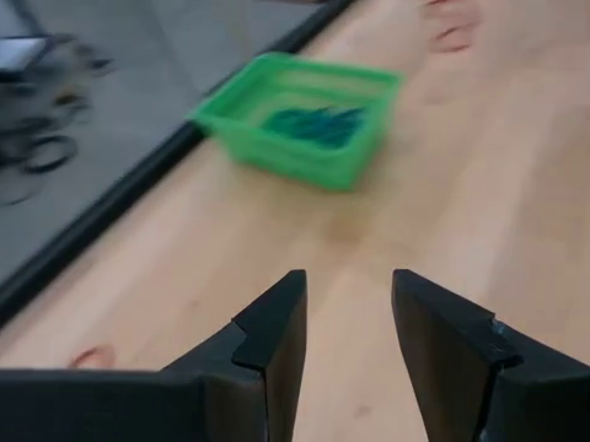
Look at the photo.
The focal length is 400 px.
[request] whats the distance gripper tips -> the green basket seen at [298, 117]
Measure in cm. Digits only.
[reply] 31.9
